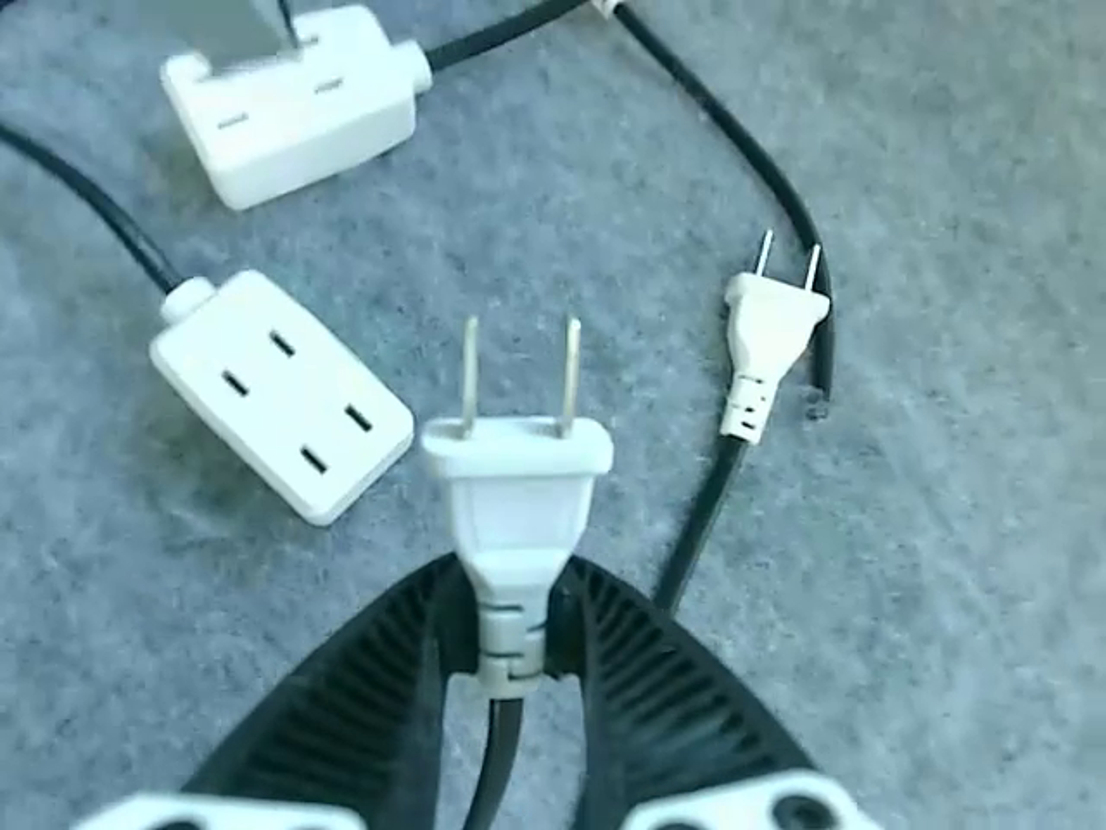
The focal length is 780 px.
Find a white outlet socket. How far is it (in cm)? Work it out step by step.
Position in the image: (287, 395)
Opposite edges: (177, 289), (374, 481)
Apparent size = sqrt((374 - 177)^2 + (481 - 289)^2) = 275 px
True size: about 5.7 cm
Depth = focal length * true size / apparent size = 780 * 5.7 / 275 = 16.2 cm
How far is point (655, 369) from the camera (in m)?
0.19
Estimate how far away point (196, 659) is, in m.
0.16
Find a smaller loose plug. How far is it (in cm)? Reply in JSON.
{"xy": [768, 327], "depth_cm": 18.7}
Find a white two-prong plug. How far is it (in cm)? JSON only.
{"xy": [514, 476], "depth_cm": 10.6}
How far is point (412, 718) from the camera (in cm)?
9.0
